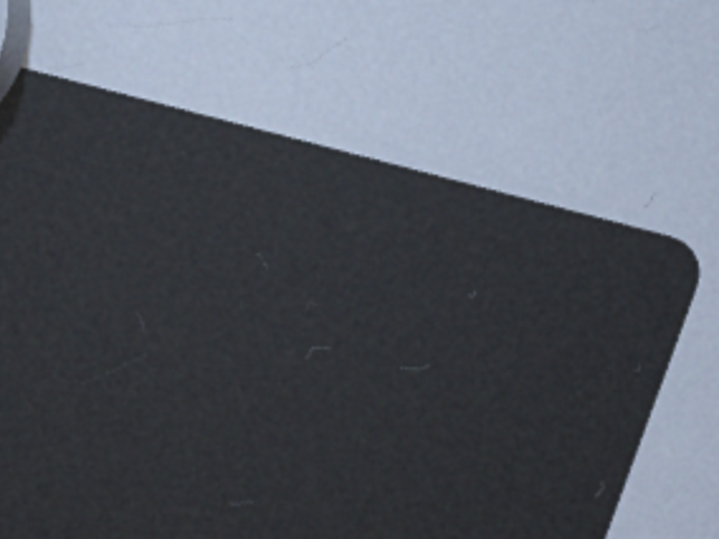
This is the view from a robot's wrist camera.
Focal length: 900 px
the spot at (527, 11) depth: 21 cm
the spot at (21, 8) camera depth: 18 cm
the spot at (231, 471) distance from viewpoint: 21 cm
depth at the spot at (155, 461): 21 cm
depth to the spot at (310, 289): 21 cm
